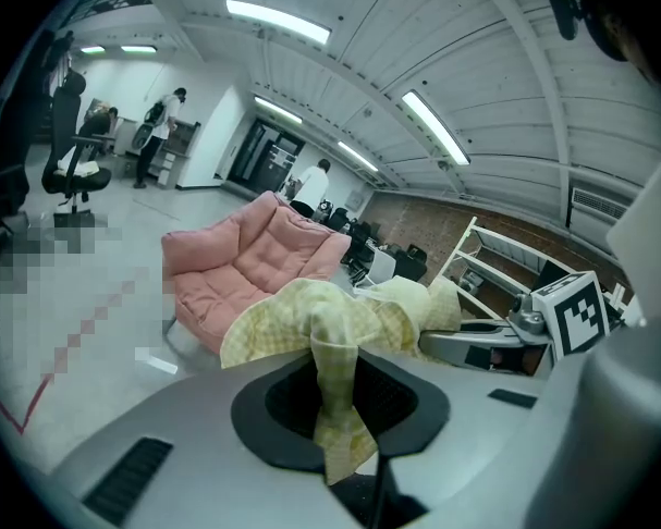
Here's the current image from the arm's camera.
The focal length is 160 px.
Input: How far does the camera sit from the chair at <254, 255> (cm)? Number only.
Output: 88.3
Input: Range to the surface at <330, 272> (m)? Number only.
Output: 0.803
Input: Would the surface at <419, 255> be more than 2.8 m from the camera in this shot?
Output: No.
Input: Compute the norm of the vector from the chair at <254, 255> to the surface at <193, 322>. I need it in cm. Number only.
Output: 48.3
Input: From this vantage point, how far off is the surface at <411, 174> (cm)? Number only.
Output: 369.9
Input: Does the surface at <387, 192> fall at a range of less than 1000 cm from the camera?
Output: Yes.
